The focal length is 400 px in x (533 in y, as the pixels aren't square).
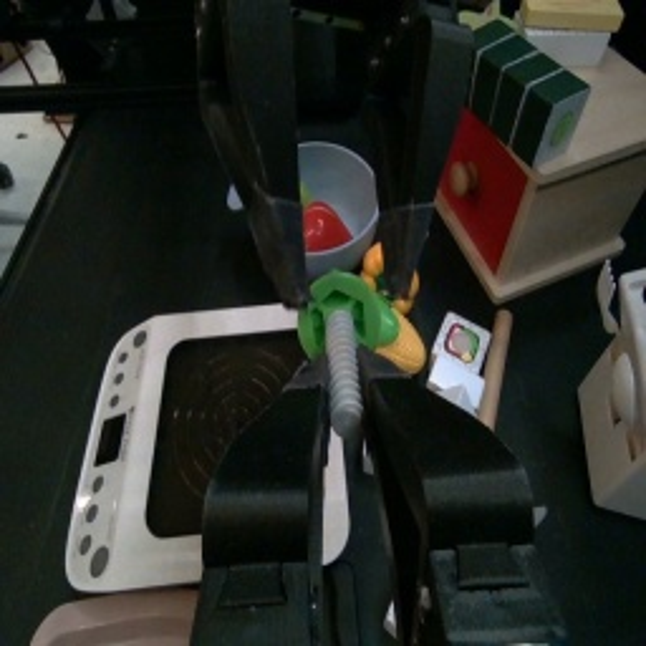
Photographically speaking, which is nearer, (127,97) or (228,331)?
(228,331)

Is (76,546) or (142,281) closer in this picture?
(76,546)

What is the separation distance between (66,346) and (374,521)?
28.2cm

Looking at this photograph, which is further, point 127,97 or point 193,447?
point 127,97

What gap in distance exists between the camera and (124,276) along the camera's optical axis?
384 millimetres

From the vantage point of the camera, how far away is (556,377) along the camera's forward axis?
32.9 centimetres

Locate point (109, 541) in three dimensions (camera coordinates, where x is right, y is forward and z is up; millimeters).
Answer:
(-134, 244, -103)

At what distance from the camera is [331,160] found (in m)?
0.404

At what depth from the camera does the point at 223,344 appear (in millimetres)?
325

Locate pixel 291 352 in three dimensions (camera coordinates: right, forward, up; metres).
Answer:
(-0.027, 0.323, -0.019)

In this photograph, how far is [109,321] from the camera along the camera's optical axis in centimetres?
35.6

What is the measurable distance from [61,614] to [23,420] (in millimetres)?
127

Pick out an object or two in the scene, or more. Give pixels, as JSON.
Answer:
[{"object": "shaft", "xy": [336, 379]}, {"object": "grey bowl", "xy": [341, 193]}]

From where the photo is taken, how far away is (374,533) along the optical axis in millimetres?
269

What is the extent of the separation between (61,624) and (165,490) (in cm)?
7.8

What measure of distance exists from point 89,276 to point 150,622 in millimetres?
257

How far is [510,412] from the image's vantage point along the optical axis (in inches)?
12.28

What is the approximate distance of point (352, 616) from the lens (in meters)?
0.238
